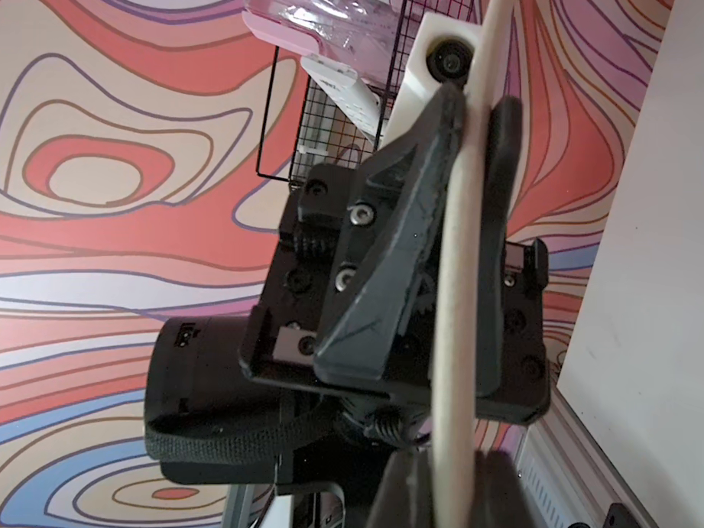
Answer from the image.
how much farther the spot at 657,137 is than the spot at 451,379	43 cm
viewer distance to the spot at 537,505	67 cm
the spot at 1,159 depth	60 cm
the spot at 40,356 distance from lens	69 cm
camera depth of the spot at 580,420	61 cm
